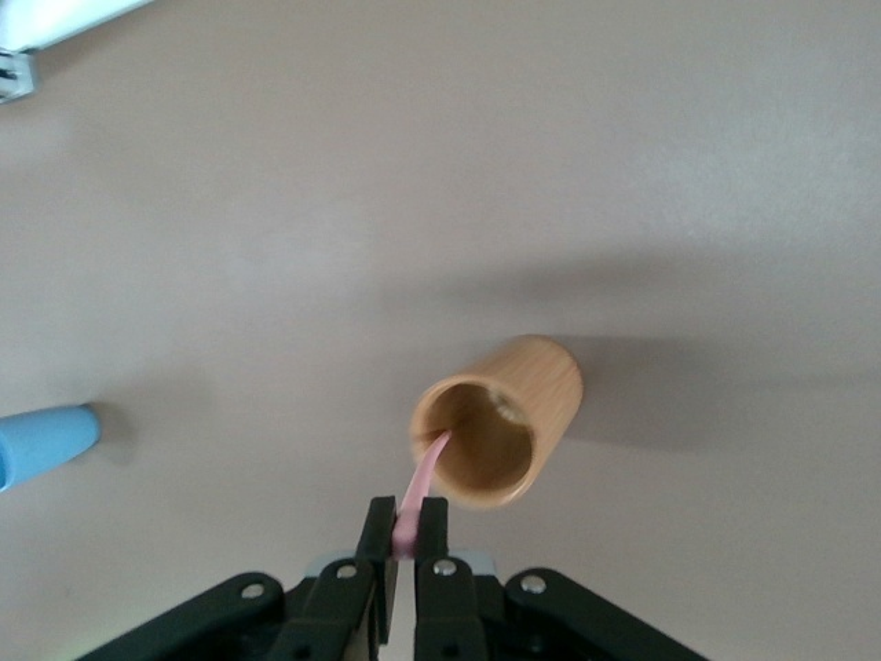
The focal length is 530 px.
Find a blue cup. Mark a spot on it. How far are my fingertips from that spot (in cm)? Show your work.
Where the fingertips would meet: pixel (408, 526), depth ≈ 16.4 cm
Blue cup: pixel (41, 444), depth ≈ 58.9 cm
Forward = object depth − fingertip depth = 58.9 − 16.4 = 42.5 cm
Right of the fingertips ≈ -43.8 cm
Down from the fingertips ≈ 6.5 cm
Straight-line distance = √(forward² + right² + down²) = √(42.5² + (-43.8)² + 6.5²) = 61.4 cm
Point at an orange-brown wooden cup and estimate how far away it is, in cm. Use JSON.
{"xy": [499, 420], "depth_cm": 41.2}
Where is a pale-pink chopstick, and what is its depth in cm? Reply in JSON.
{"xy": [424, 485], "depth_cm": 18.2}
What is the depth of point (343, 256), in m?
0.47
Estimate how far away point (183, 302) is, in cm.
55.7
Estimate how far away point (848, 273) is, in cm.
32.5
